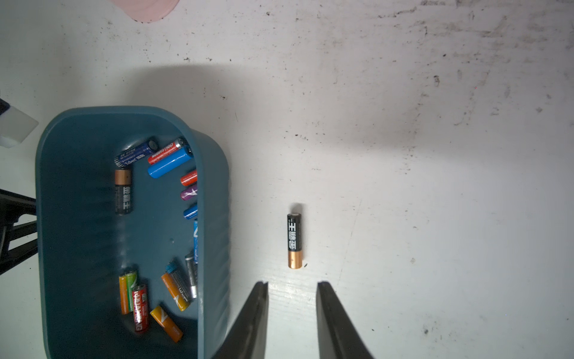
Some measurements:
distance from camera to point [259, 109]:
0.202 meters
point [249, 288] or point [419, 152] nearer camera:
point [419, 152]
point [108, 90] rearward offset from point [294, 169]:
0.034 meters
